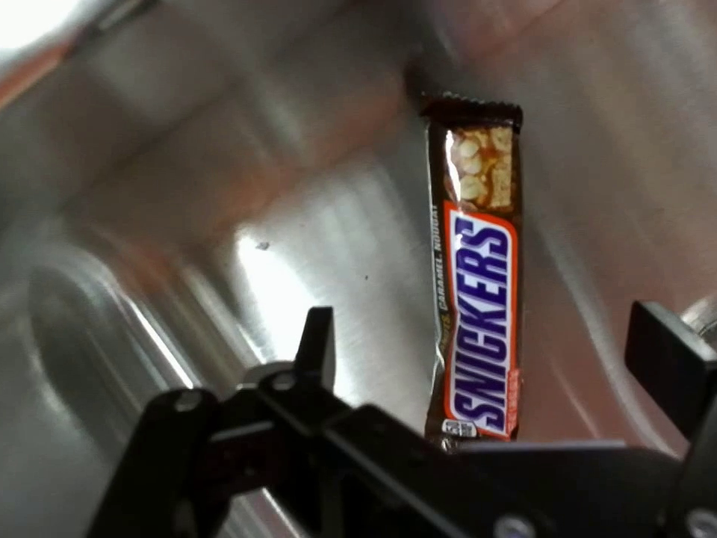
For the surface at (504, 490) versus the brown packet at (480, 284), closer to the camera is the surface at (504, 490).
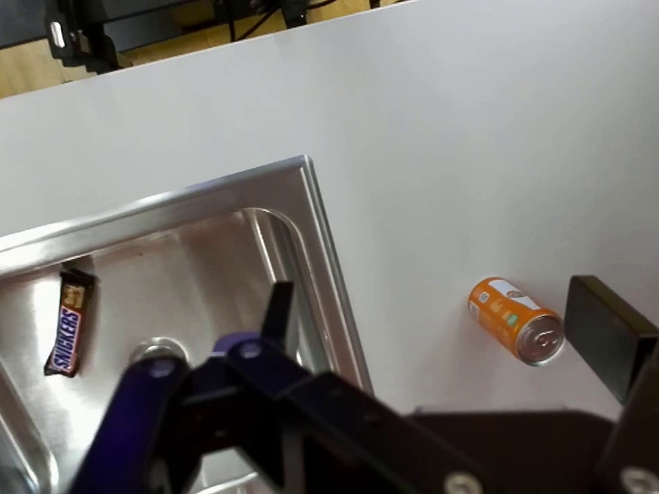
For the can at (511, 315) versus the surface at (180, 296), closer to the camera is the can at (511, 315).
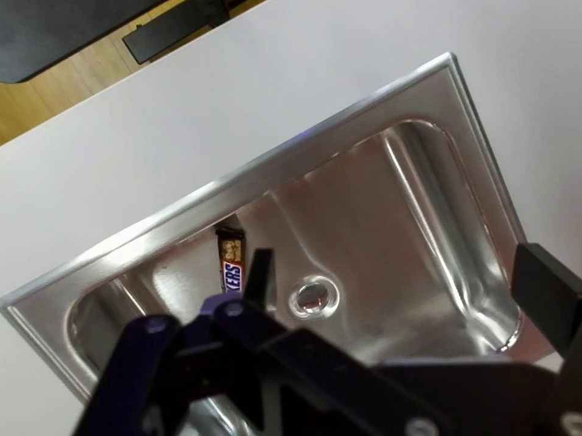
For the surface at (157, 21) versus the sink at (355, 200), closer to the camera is the sink at (355, 200).
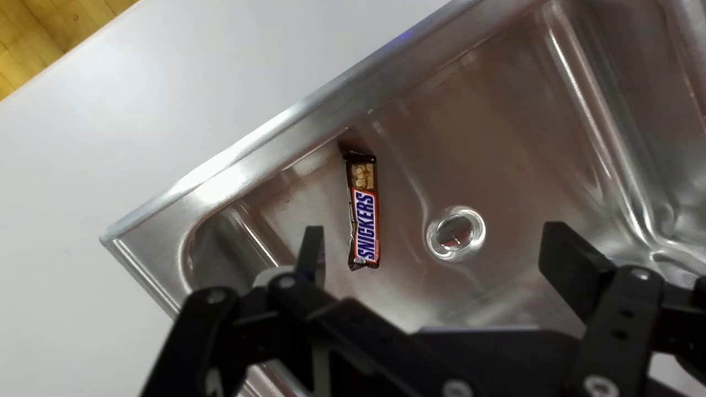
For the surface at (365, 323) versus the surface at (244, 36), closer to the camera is the surface at (365, 323).
